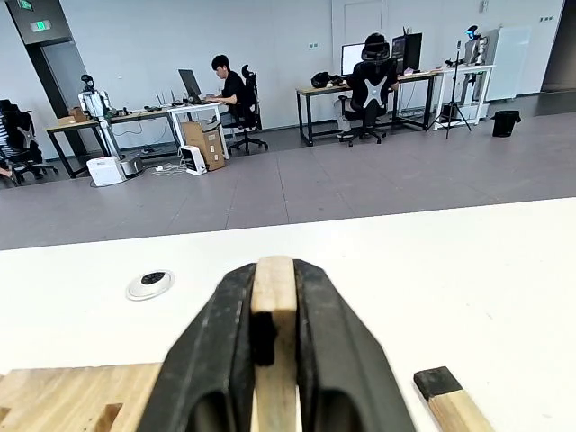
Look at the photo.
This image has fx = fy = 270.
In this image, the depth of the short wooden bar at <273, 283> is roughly 7.9 centimeters.
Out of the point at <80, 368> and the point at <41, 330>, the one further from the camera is the point at <41, 330>.
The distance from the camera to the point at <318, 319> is 6.4 centimeters.
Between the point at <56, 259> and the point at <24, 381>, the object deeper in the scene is the point at <56, 259>.
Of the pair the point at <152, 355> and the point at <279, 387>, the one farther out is the point at <152, 355>.
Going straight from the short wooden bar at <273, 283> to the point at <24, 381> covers 28.1 centimeters.
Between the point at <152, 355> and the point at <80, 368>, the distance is 5.8 centimeters.
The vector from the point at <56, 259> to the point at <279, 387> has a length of 53.2 centimeters.
